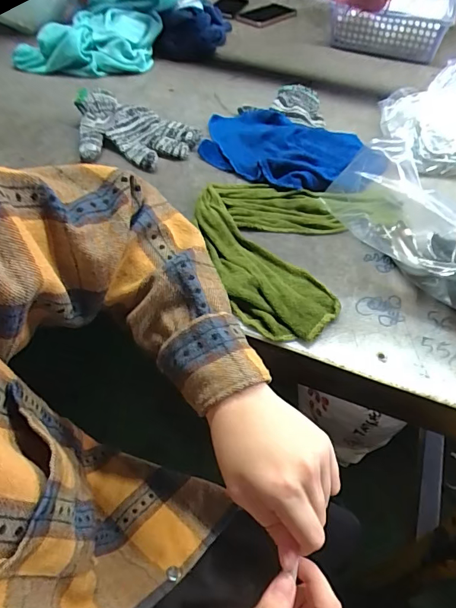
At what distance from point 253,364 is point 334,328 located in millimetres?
118

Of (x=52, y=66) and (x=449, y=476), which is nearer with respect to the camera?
(x=449, y=476)

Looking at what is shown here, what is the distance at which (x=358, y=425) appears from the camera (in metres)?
1.032

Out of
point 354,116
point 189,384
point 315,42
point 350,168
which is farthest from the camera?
point 315,42

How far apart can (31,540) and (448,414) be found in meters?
0.347

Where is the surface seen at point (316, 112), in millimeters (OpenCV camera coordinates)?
(150, -324, 714)

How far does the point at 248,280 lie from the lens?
437 millimetres

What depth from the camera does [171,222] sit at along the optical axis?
1.410 feet

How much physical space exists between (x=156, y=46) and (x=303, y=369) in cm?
81.1

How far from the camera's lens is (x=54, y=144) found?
0.651 meters

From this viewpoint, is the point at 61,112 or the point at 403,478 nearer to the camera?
the point at 61,112

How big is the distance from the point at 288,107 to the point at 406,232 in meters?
0.327

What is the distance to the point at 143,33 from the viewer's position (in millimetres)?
869

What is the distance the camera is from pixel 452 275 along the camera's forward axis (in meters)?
0.439

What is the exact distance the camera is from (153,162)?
598mm

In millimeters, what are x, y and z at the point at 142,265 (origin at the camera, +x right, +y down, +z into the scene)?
(-78, -35, 393)

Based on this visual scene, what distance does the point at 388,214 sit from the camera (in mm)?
536

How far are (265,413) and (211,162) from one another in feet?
1.382

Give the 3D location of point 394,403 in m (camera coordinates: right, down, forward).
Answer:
(0.158, 0.095, 0.402)

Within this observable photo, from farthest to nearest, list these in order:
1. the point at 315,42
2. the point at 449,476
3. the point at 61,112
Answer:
1. the point at 315,42
2. the point at 61,112
3. the point at 449,476

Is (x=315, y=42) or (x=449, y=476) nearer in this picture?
(x=449, y=476)

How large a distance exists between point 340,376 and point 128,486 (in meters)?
0.297

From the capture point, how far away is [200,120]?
702mm
